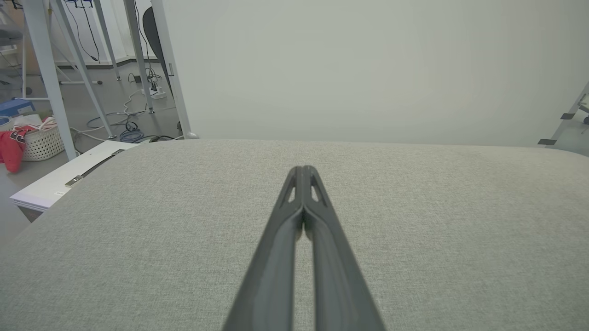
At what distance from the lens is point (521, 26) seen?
508 millimetres

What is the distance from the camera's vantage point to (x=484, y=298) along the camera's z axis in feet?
0.661

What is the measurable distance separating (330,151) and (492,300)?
289mm

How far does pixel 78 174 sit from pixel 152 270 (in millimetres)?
663

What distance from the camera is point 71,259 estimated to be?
22.9cm

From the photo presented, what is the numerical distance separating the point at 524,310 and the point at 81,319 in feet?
1.313

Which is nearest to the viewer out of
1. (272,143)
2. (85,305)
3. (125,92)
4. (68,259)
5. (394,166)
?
(85,305)

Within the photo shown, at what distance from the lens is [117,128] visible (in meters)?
1.277

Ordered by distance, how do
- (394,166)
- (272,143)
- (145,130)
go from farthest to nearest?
(145,130)
(272,143)
(394,166)

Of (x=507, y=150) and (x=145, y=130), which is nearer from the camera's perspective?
(x=507, y=150)

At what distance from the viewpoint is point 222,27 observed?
21.60 inches

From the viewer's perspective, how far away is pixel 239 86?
0.629m

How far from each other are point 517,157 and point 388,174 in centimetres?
30.8

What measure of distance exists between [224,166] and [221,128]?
37.7 cm

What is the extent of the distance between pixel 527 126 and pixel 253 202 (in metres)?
0.852

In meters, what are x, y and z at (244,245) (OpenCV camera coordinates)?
(-0.054, 0.096, 0.244)

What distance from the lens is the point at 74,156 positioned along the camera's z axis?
0.922 metres

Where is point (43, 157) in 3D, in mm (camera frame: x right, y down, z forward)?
(-1153, 1, 976)

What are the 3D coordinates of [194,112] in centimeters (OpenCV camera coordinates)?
(-30.6, -14.0, 68.7)

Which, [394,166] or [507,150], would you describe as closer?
[394,166]

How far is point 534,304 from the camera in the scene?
196 millimetres

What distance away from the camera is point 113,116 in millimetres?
1419

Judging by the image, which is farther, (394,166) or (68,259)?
(394,166)
